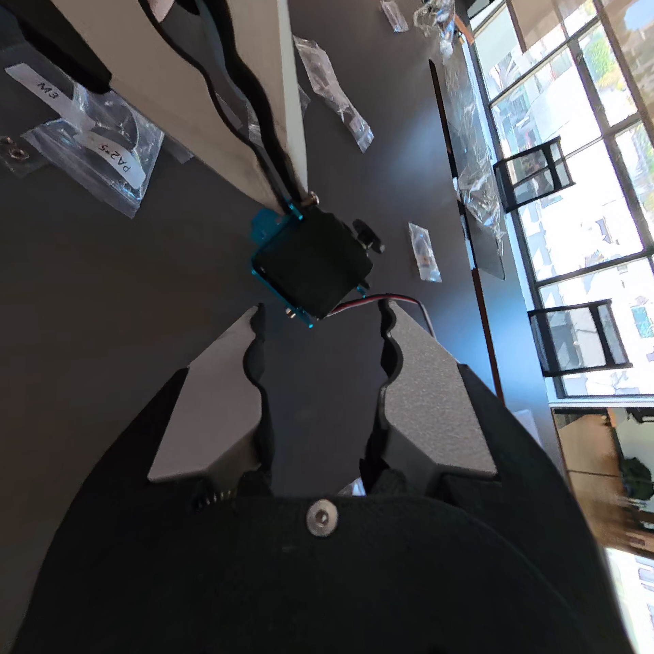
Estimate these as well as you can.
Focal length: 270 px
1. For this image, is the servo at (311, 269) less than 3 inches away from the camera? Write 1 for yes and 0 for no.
0
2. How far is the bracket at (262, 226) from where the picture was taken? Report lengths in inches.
The camera is 5.1 inches from the bracket at (262, 226).
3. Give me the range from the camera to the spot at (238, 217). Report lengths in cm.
Roughly 16.9 centimeters from the viewpoint.
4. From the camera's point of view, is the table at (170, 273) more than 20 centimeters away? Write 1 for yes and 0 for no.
0
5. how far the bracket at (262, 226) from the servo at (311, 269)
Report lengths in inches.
I'd say 1.3 inches.
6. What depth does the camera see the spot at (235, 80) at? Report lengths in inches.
About 3.9 inches.
